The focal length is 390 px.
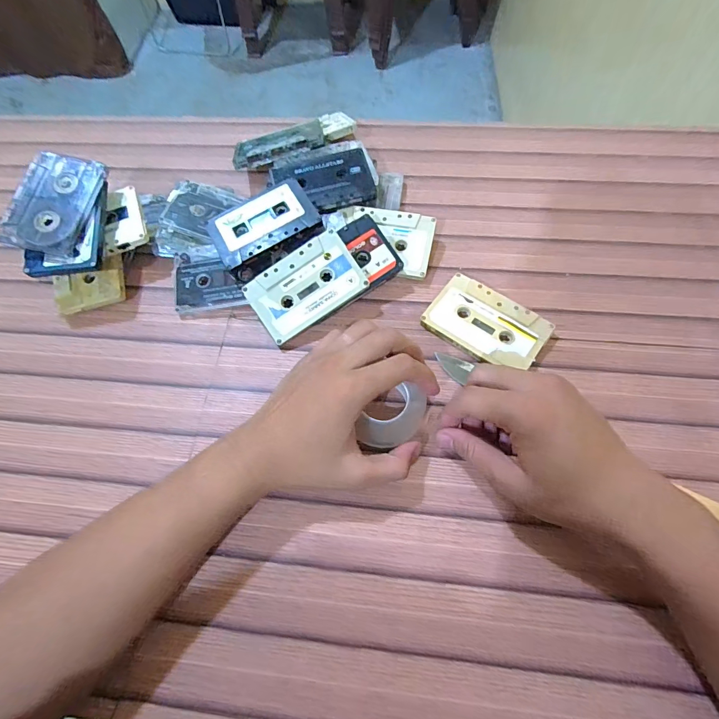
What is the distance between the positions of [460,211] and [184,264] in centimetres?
28.8

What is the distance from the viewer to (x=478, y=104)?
5.431 feet

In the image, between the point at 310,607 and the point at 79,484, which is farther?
the point at 79,484

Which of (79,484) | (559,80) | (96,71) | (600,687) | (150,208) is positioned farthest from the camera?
(96,71)

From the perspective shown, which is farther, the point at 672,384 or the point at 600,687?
the point at 672,384

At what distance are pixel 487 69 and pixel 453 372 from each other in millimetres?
1989

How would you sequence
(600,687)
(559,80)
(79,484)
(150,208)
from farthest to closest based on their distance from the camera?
(559,80) > (150,208) > (79,484) > (600,687)

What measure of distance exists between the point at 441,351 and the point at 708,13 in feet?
2.319

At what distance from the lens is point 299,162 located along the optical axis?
42.6 cm

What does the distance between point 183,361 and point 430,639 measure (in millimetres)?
294

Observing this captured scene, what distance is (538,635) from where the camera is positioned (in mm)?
252

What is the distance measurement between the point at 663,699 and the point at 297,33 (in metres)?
2.557

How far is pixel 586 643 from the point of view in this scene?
9.78 inches

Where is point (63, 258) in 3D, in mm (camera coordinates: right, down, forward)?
(-264, -90, 351)

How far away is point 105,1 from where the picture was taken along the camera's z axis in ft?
5.831

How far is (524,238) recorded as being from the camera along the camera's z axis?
1.313 feet

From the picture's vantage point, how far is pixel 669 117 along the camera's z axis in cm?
64.5

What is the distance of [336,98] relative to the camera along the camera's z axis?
1.771 metres

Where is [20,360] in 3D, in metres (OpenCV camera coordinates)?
(-0.318, 0.001, 0.369)

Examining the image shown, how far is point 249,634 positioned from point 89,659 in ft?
0.300

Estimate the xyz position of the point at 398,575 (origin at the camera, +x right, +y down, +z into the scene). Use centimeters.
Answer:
(2.7, 15.1, 27.6)

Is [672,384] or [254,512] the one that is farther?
[672,384]

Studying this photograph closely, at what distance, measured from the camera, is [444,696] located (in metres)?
0.243
